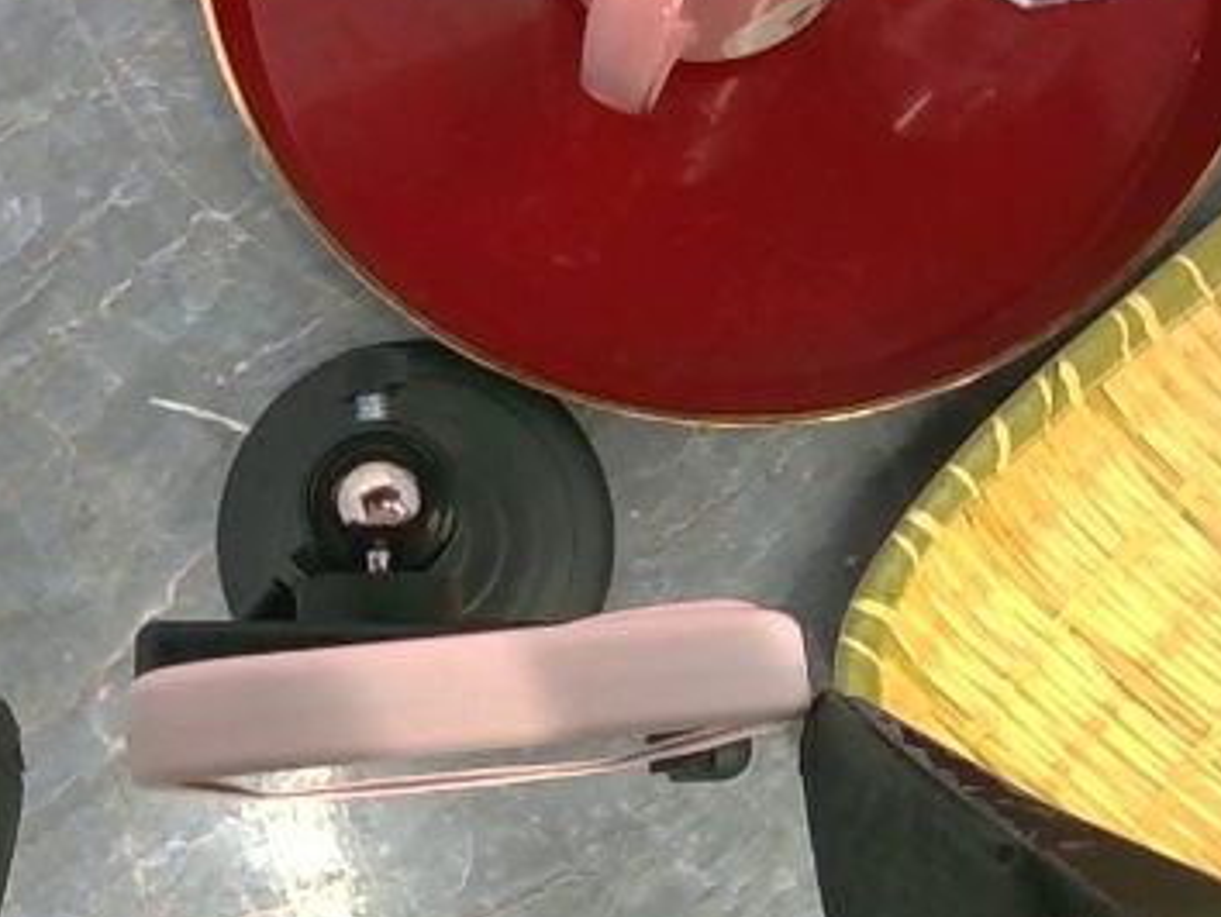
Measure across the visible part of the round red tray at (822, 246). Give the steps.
True span ≈ 27.2 cm
Edges: (215, 26), (1199, 187)
Span in pixels = √((1199 - 215)² + (187 - 26)²) = 997 px
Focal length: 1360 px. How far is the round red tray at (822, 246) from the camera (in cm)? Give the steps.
Distance from the camera = focal length × true span / span in pixels = 1360 × 27.2 / 997 = 37.1 cm
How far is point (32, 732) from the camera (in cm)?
39.7
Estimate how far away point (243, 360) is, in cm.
39.7
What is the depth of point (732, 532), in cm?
38.9
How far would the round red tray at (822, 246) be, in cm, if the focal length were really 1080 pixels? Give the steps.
Distance from the camera = focal length × true span / span in pixels = 1080 × 27.2 / 997 = 29.5 cm
